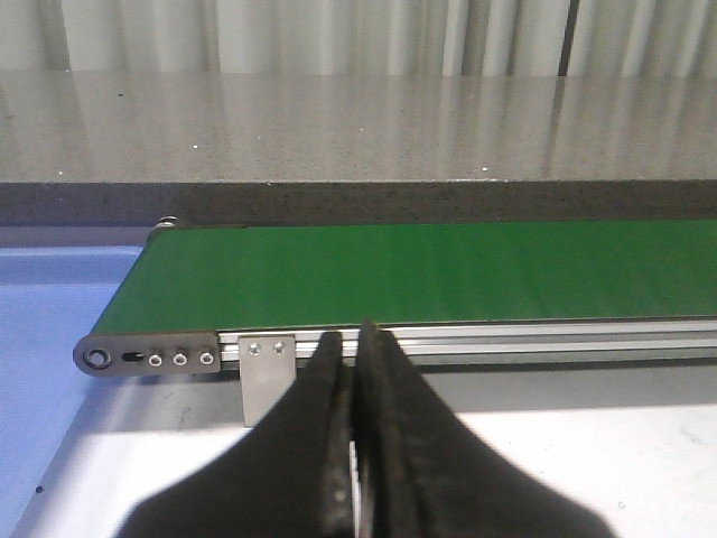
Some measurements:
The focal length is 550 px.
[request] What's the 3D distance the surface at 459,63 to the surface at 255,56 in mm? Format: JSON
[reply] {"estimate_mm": 410}
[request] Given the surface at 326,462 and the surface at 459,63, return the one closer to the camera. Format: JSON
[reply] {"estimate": "surface at 326,462"}
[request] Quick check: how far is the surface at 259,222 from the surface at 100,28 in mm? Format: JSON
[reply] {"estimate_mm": 761}
